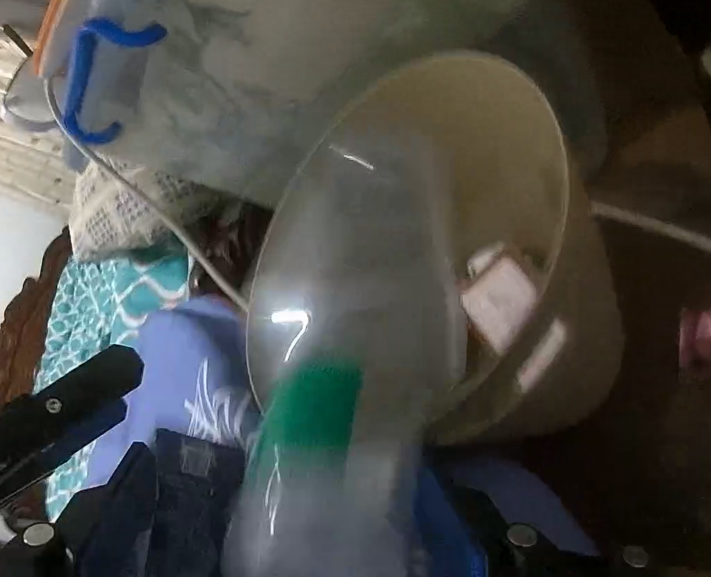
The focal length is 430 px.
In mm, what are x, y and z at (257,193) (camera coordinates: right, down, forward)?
(-112, -115, 490)

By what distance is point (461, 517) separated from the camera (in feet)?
0.259

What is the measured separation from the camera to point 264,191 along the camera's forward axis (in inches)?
19.08

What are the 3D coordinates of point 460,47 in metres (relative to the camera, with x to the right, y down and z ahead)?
(0.078, -0.166, 0.255)

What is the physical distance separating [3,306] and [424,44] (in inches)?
97.42

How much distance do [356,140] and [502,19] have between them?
0.143 m

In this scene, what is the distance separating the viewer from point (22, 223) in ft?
6.187

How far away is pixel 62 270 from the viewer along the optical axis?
6.459ft

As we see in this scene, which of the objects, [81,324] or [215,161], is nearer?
[215,161]

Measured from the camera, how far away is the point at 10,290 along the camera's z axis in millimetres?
1799

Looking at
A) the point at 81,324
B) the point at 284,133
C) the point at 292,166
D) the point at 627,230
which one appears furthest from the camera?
the point at 81,324

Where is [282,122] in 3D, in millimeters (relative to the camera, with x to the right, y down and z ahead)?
(-58, -146, 350)

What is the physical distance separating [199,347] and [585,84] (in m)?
0.414

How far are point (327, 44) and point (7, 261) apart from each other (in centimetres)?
244.5

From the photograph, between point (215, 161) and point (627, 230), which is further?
point (215, 161)

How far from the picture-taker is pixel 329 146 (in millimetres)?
298

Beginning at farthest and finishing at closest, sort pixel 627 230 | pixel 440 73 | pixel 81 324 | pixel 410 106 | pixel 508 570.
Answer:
pixel 81 324 → pixel 627 230 → pixel 410 106 → pixel 440 73 → pixel 508 570

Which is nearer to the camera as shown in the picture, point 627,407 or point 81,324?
point 627,407

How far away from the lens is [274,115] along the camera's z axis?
339 mm

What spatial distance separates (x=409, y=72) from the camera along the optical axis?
9.54 inches

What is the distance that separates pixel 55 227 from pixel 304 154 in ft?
7.652

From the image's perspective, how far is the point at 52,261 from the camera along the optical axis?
1948mm

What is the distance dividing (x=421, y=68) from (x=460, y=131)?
0.052 meters
